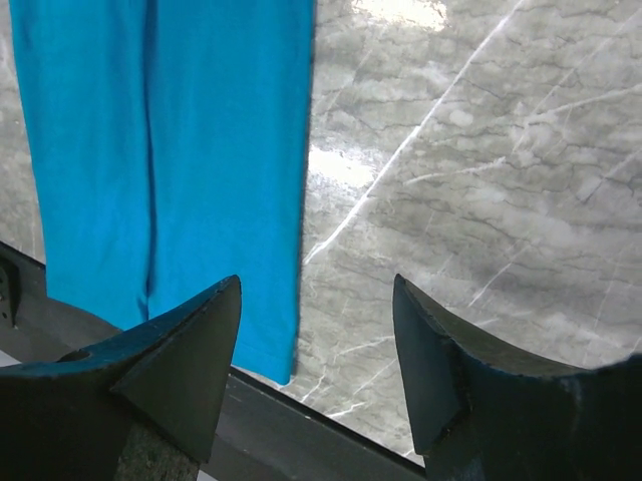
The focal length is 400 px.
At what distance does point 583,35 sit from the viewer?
0.151 meters

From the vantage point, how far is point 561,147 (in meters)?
0.165

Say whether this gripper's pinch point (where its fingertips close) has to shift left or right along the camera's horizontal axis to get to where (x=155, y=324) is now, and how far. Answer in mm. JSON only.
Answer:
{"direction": "left", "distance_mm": 38}

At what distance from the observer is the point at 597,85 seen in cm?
15.4

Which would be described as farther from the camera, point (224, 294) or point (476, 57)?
point (476, 57)

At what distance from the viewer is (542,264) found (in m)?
0.182

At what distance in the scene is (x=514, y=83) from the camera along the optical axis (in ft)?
0.538

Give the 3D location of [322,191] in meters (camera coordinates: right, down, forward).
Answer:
(-0.004, -0.025, 0.213)

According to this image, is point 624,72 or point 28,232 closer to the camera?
point 624,72

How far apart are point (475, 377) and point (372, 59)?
15.9 cm

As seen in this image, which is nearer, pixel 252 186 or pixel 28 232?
pixel 252 186

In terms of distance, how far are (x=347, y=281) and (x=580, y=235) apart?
0.116 meters

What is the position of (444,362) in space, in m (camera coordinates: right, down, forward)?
(0.024, 0.025, 0.080)

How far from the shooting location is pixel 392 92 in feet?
0.603

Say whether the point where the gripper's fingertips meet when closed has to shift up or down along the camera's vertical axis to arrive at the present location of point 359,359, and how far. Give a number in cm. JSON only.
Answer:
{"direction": "down", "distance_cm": 5.5}

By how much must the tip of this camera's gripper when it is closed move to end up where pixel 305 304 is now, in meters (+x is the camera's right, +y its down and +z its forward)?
(-0.009, 0.022, 0.093)

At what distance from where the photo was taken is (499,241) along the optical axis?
0.612ft

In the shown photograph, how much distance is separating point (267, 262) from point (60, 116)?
18.0 centimetres

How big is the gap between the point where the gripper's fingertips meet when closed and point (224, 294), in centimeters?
3.7

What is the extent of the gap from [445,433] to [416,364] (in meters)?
0.026

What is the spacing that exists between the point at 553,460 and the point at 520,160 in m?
0.150

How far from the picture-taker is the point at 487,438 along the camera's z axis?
6.2 cm

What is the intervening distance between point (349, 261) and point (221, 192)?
87 mm

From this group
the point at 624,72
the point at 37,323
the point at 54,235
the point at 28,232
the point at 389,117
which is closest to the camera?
the point at 624,72

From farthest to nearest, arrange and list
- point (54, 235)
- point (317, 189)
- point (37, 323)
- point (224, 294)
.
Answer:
point (37, 323)
point (54, 235)
point (317, 189)
point (224, 294)

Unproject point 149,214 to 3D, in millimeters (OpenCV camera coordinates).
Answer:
(-119, -16, 261)

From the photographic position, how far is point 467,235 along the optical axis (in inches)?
7.53
